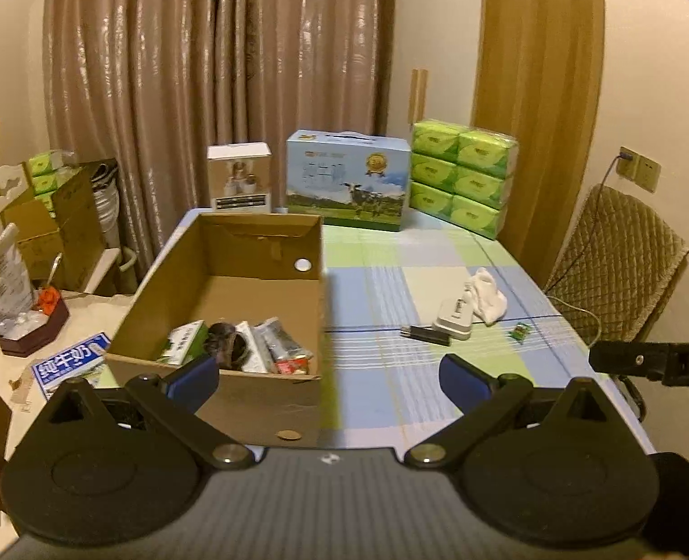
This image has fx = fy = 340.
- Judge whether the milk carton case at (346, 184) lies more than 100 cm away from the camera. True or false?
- False
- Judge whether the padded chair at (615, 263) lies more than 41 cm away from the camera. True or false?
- True
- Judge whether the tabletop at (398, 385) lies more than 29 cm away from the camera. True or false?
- True
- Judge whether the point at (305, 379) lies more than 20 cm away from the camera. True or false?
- True
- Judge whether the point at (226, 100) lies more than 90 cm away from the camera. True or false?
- True
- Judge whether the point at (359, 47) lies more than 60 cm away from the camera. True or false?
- True
